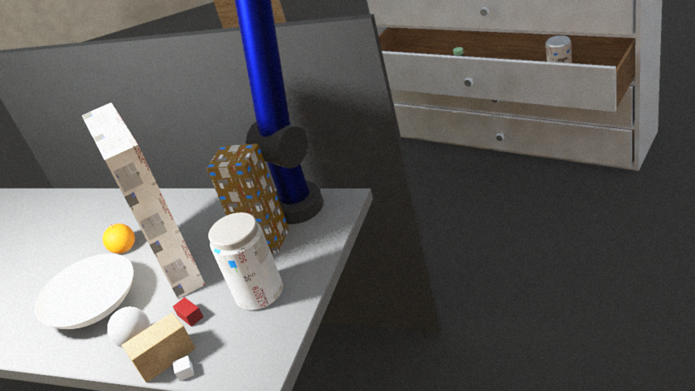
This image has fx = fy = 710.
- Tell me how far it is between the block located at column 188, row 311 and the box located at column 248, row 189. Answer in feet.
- Just about 0.8 ft.
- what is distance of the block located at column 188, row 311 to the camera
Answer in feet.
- Maybe 3.9 ft.
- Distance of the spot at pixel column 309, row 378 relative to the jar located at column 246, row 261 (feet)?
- It comes to 2.8 ft.
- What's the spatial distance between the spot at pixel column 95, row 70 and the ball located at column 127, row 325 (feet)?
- Roughly 2.5 ft in a straight line.
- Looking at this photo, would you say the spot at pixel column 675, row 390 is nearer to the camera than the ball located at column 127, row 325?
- no
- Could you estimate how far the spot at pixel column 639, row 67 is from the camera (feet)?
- Approximately 6.7 ft.
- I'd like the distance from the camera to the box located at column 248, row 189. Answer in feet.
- It's 4.0 ft away.
